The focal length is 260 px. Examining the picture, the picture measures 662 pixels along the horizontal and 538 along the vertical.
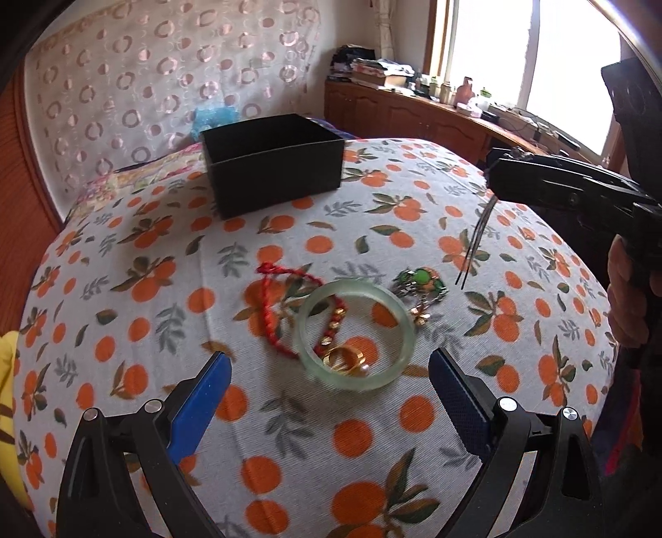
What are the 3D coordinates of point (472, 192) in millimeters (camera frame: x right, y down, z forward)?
(191, -120, 289)

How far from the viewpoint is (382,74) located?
4.131 feet

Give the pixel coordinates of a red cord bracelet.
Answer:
[275, 299]

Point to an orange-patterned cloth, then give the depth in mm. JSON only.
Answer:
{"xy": [123, 299], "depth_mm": 151}

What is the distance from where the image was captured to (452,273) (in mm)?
189

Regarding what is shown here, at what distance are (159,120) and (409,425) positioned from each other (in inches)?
84.96

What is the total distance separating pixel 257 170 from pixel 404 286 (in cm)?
15.1

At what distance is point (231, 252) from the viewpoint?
189 millimetres

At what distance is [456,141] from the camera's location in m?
1.11

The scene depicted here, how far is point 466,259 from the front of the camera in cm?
19.9

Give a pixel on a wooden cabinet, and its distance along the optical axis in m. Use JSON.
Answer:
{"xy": [413, 116], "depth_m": 1.265}

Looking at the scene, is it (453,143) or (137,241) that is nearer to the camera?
(137,241)

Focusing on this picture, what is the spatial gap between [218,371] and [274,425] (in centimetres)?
4.3

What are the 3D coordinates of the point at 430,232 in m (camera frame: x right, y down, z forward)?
(0.092, -0.045, 0.221)

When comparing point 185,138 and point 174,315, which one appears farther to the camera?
point 185,138

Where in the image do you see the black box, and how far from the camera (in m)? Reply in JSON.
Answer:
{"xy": [273, 163], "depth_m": 0.198}

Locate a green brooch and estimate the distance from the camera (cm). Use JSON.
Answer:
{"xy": [421, 282], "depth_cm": 18.0}

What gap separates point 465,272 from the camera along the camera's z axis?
19.0 centimetres

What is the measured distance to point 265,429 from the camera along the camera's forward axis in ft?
0.36

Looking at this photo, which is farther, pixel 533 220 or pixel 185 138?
pixel 185 138

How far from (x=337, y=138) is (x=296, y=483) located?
10.71 inches

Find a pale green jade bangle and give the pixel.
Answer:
[356,333]

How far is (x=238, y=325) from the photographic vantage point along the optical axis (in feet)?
0.49
